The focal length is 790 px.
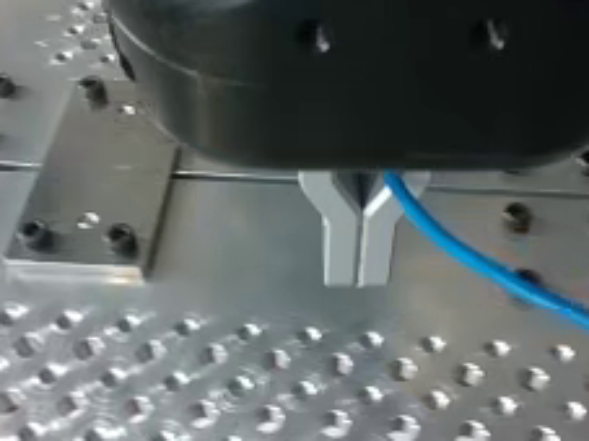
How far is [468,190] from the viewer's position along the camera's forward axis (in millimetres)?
296

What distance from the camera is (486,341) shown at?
25.2 cm

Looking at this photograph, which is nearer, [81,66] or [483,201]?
[483,201]

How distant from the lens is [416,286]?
267 mm

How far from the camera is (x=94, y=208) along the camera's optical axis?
0.288m

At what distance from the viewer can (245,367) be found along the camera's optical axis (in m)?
0.248

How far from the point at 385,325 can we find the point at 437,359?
0.020m

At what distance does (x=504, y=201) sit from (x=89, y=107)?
170 millimetres

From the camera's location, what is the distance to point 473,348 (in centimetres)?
25.0

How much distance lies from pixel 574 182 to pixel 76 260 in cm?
18.5

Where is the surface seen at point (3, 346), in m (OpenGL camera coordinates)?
(-0.094, -0.041, -0.256)

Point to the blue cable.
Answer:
(569,309)

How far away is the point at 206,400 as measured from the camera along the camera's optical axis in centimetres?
24.1

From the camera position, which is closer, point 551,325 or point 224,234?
point 551,325

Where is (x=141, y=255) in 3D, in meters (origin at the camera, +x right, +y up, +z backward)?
(-0.053, -0.012, -0.273)

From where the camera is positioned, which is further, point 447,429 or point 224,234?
point 224,234

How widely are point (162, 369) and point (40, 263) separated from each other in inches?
2.39

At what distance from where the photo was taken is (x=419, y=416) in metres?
0.235
